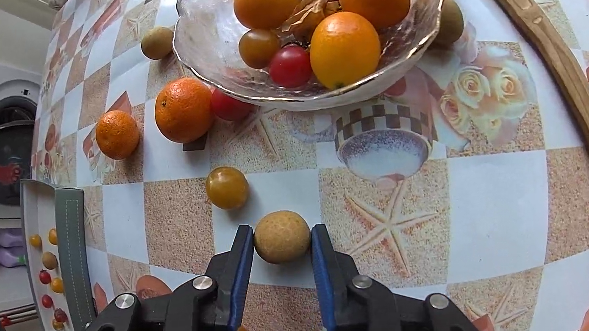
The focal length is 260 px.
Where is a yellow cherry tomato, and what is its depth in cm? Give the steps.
Position in the image: (228, 188)
Opposite edges: (225, 165), (229, 210)
Span in pixels = sqrt((229 - 225)^2 + (210 - 165)^2) = 45 px
Physical span ≈ 2.3 cm
Depth = focal length * physical span / span in pixels = 260 * 2.3 / 45 = 13.3 cm
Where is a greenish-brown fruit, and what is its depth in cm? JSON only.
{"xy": [157, 42], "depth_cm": 15.8}
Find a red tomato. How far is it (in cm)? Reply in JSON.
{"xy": [228, 105], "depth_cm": 13.2}
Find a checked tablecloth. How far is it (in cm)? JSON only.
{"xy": [494, 183], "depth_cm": 9.6}
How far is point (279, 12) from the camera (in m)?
0.12
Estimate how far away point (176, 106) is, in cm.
12.8
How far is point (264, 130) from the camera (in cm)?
14.1
